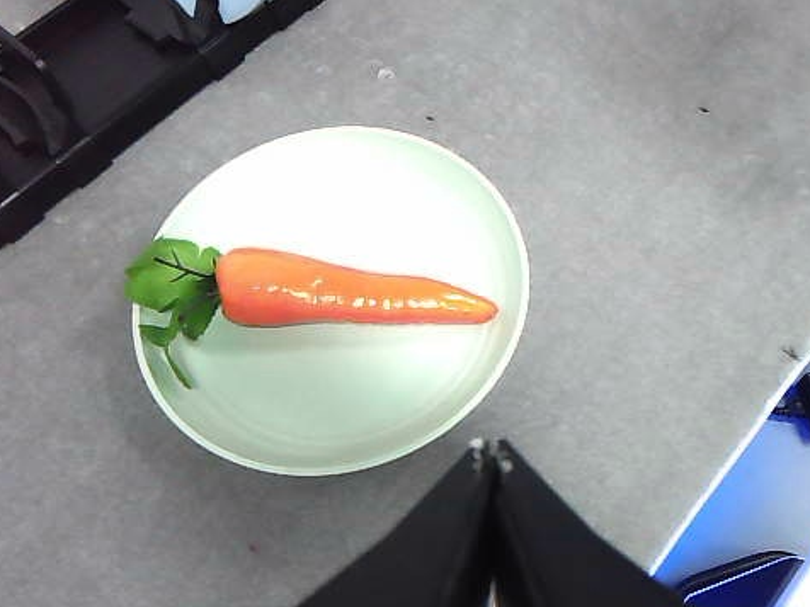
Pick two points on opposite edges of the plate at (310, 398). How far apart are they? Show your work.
Actual size ≈ 19.3 cm
Edge pixels: (276, 472), (390, 131)
Apparent size = √((390 − 276)² + (472 − 131)²) = 360 px
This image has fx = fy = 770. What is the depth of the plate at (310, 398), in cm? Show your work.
Depth = focal length × actual size ÷ apparent size = 770 × 19.3 ÷ 360 = 41.3 cm
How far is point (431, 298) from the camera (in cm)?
39.8
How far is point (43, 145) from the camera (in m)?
0.448
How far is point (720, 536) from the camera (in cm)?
111.9
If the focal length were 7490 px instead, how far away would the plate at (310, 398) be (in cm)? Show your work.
Depth = focal length × actual size ÷ apparent size = 7490 × 19.3 ÷ 360 = 401.5 cm
